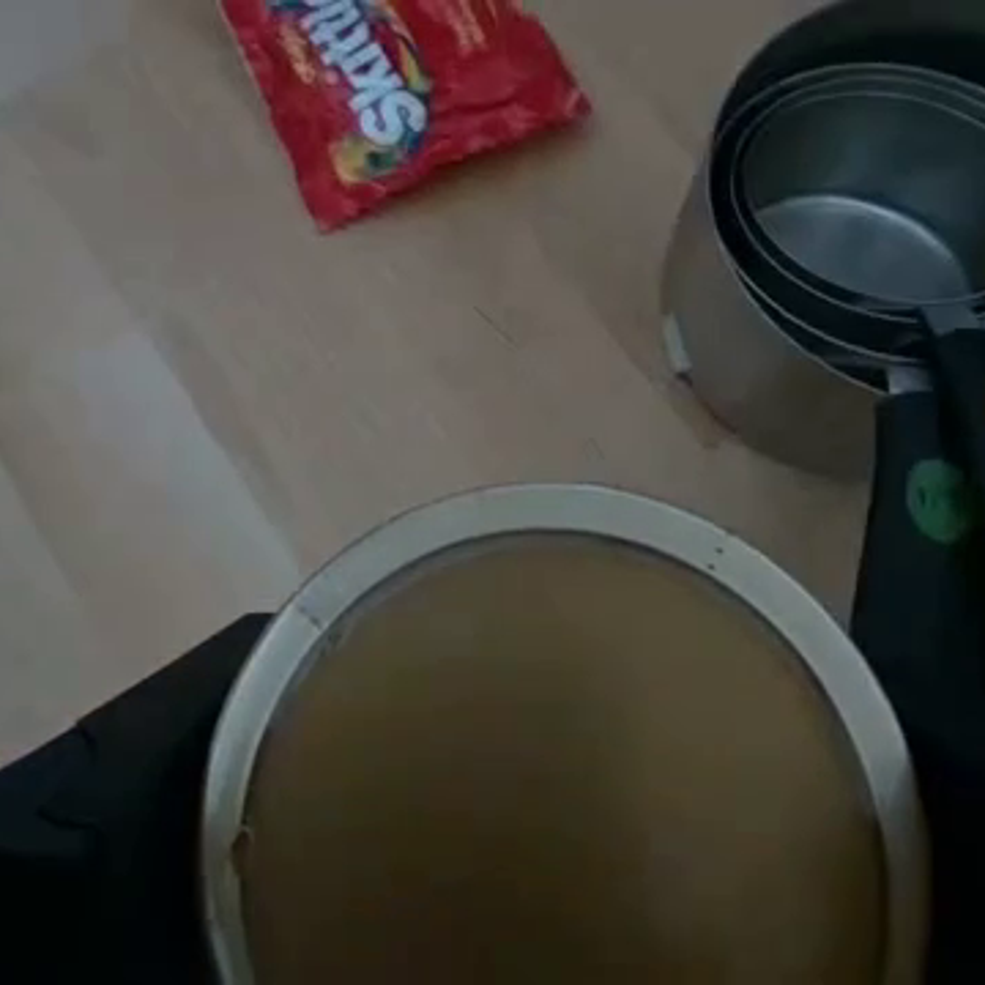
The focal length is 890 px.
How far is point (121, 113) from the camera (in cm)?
22.5
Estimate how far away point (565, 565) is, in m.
0.08
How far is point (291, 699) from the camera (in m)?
0.08
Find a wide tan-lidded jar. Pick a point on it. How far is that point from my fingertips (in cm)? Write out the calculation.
Where the fingertips would meet: at (526, 648), depth ≈ 10.9 cm
Wide tan-lidded jar: at (559, 781), depth ≈ 7.7 cm
Forward = object depth − fingertip depth = 7.7 − 10.9 = -3.2 cm
Right of the fingertips ≈ 0.0 cm
Down from the fingertips ≈ 0.6 cm
Distance = √(forward² + right² + down²) = √((-3.2)² + 0.0² + 0.6²) = 3.3 cm
